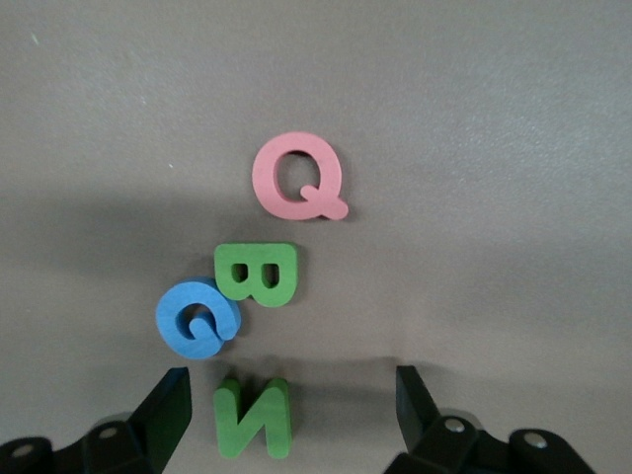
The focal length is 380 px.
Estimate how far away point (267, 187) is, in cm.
14.0
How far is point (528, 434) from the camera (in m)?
0.10
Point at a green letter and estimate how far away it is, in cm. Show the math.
Position in the image: (269, 412)
Endpoints: (216, 419), (290, 418)
Apparent span = √((290 - 216)² + (419 - 418)²) = 74 px
Physical span ≈ 3.0 cm
Depth = focal length · physical span / apparent span = 380 · 3.0 / 74 = 15.4 cm
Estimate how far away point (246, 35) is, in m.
0.14
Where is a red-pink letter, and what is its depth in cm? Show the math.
Position in the image: (323, 201)
Endpoints: (252, 175), (341, 175)
Apparent span = 341 - 252 = 89 px
Physical span ≈ 3.2 cm
Depth = focal length · physical span / apparent span = 380 · 3.2 / 89 = 13.7 cm
